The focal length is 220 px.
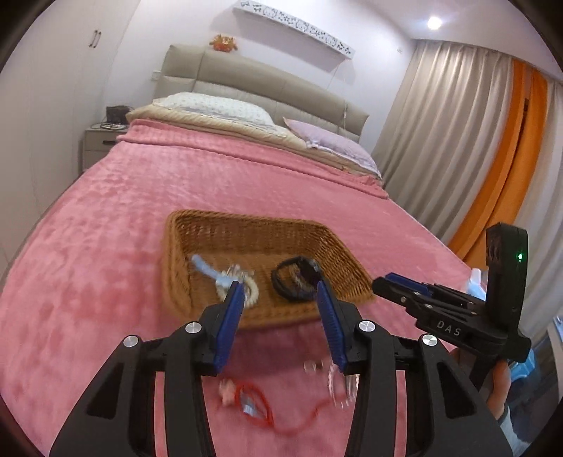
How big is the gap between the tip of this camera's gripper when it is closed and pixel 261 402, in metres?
0.14

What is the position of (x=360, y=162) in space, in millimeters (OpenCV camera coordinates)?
(568, -504, 1436)

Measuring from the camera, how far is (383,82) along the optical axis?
179.4 centimetres

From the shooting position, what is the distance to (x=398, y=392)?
0.21 meters

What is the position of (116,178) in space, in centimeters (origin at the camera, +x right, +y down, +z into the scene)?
(-40.3, -13.2, 40.2)

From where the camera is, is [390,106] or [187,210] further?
[390,106]

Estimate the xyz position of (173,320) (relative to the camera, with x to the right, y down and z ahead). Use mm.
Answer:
(-123, 100, 211)

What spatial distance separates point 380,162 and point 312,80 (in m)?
1.21

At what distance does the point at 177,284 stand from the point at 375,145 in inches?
104.02

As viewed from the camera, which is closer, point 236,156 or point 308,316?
point 308,316

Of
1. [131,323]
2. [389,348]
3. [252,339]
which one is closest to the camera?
[389,348]

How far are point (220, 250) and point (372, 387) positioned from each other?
30.9 centimetres

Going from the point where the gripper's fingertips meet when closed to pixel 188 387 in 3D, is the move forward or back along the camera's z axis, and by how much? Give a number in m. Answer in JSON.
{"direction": "back", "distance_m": 0.080}

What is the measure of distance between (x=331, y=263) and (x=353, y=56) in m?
2.26

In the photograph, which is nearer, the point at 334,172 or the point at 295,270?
the point at 295,270

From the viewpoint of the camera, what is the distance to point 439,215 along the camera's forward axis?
153.8 cm

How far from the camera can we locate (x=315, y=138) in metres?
1.25

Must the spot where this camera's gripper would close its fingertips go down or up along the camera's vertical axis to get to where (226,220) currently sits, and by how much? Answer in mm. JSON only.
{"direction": "up", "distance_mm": 53}

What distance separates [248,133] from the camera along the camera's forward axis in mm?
1050

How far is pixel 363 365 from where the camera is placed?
6.7 centimetres

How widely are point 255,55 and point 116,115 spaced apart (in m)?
1.23

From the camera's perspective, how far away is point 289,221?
0.38 metres

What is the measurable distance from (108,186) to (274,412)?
51.9 centimetres

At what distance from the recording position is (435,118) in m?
1.52

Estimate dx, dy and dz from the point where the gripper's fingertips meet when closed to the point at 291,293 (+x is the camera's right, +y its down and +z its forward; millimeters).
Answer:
(13, 46, 151)

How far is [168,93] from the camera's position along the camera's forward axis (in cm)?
115.2

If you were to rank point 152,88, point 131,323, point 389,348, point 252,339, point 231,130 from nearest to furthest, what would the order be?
point 389,348 → point 131,323 → point 252,339 → point 231,130 → point 152,88
